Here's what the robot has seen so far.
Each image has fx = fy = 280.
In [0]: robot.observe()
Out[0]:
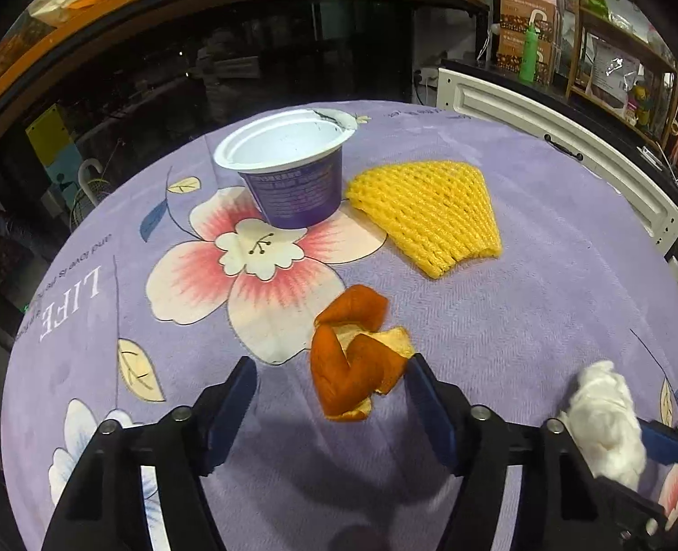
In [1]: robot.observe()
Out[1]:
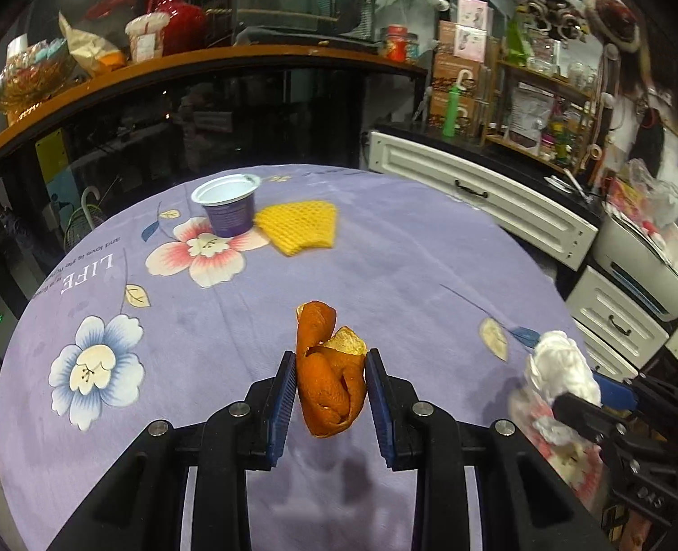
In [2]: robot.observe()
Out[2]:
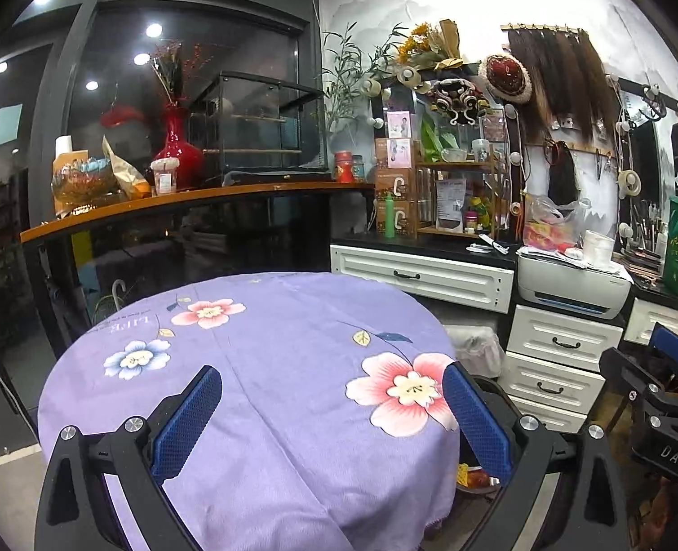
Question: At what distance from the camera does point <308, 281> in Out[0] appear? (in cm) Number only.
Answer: 15.7

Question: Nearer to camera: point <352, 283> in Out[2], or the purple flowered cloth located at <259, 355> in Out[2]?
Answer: purple flowered cloth located at <259, 355> in Out[2]

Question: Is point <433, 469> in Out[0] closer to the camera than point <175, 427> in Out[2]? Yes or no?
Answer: No.

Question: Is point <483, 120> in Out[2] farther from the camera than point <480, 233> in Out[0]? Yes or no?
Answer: Yes.

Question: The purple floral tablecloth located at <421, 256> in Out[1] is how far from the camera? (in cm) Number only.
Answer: 31.8

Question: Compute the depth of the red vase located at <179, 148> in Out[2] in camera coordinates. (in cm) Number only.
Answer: 91.6

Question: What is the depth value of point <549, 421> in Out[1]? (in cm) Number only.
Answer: 16.1

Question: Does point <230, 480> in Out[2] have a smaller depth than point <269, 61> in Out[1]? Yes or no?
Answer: Yes.

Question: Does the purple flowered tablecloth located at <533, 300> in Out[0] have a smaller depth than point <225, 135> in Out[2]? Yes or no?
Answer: Yes.

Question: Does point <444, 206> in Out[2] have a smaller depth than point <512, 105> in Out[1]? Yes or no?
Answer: No.

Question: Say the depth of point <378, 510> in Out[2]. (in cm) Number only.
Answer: 16.2

